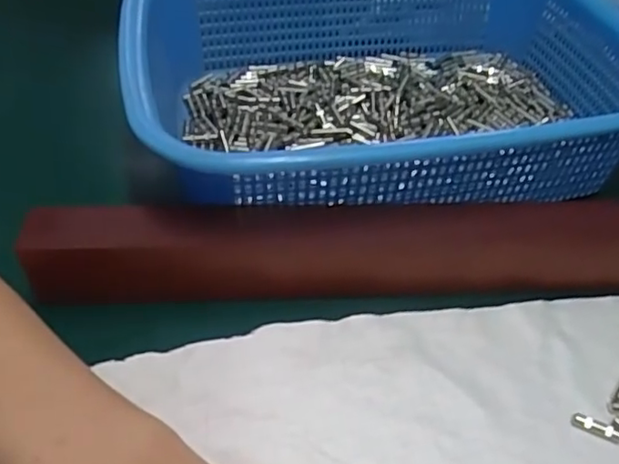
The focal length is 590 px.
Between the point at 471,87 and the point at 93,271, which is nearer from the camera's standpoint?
the point at 93,271

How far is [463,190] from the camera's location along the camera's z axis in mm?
295

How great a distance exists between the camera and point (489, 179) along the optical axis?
299 millimetres

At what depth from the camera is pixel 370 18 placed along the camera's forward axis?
0.420 m

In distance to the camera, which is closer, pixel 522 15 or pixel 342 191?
pixel 342 191

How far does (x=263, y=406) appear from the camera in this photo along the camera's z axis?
0.245 meters

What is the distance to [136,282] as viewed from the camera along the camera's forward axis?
26.9cm

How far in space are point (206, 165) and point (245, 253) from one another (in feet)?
0.150

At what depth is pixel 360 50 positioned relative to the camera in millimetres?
431

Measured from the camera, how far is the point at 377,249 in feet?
0.890

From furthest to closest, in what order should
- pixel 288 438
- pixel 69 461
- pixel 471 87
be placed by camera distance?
pixel 471 87
pixel 288 438
pixel 69 461

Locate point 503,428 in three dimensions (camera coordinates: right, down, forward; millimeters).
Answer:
(80, 81, 237)

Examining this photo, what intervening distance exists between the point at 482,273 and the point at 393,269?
1.75 inches

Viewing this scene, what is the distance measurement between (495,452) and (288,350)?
0.319 feet

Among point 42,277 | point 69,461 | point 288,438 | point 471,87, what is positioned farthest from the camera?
point 471,87

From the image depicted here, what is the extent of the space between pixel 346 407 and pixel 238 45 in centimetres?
26.5

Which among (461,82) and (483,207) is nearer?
(483,207)

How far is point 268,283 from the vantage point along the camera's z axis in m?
0.279

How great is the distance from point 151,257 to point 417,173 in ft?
0.413

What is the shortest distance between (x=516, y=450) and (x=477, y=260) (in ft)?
0.294

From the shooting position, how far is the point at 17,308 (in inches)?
9.39

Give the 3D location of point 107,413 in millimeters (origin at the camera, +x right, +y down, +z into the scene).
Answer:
(-66, 60, 199)

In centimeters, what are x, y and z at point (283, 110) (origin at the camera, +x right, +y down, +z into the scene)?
(-1.5, -7.3, 36.5)
